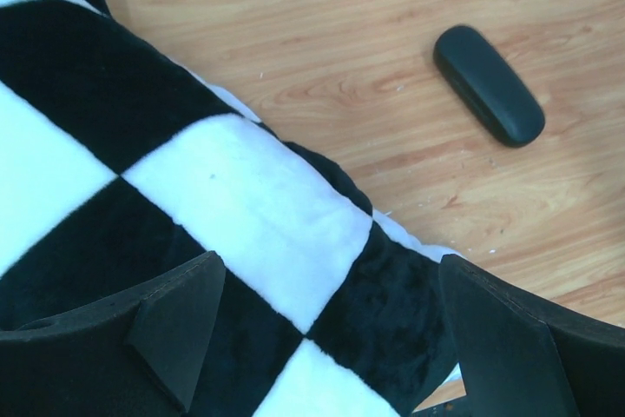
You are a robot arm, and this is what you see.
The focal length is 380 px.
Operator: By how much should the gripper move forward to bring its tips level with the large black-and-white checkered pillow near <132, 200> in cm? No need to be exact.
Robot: 6
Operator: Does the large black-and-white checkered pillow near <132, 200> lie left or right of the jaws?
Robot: left
